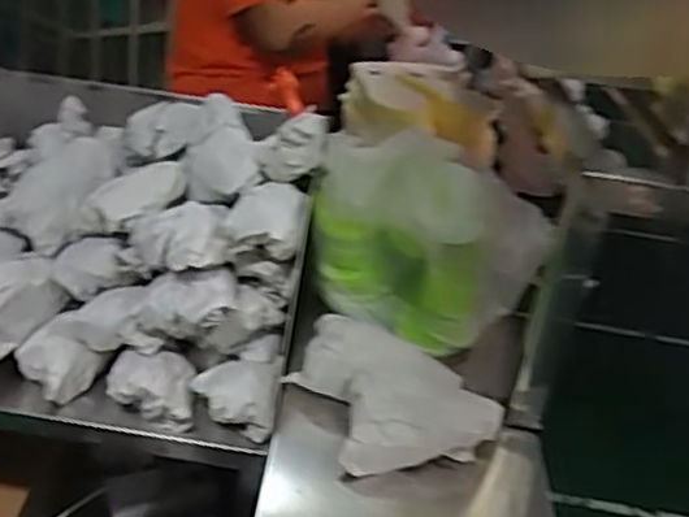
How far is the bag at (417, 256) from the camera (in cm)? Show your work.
Edge pixels: (323, 158), (544, 259)
Actual size: about 26.6 cm
Apparent size = sqrt((544 - 323)^2 + (259 - 158)^2) = 243 px
Focal length: about 790 px
Distance = focal length * actual size / apparent size = 790 * 26.6 / 243 = 86.5 cm
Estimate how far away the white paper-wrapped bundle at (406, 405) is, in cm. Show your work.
Edge pixels: (315, 325), (496, 434)
Actual size: about 19.7 cm
Apparent size = sqrt((496 - 315)^2 + (434 - 325)^2) = 211 px
Distance = focal length * actual size / apparent size = 790 * 19.7 / 211 = 73.8 cm
